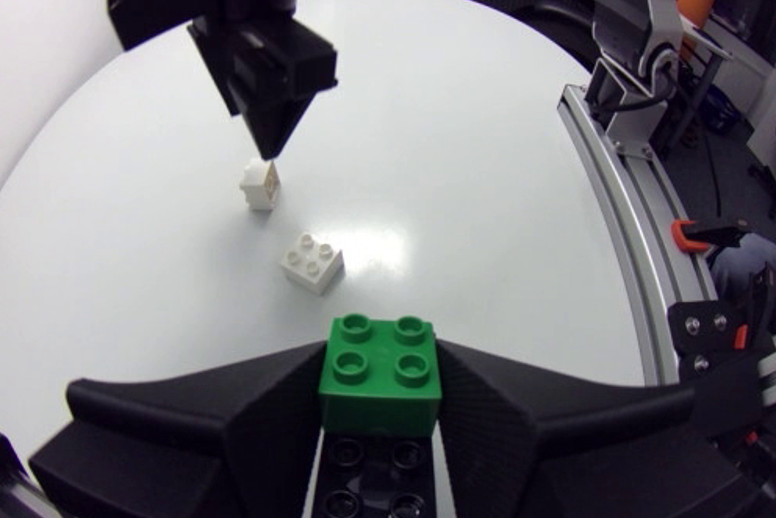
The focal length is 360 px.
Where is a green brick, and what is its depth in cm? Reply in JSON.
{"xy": [379, 390], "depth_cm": 8.2}
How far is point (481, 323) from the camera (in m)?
0.230
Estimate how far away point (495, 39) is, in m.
0.463
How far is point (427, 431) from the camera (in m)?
0.087
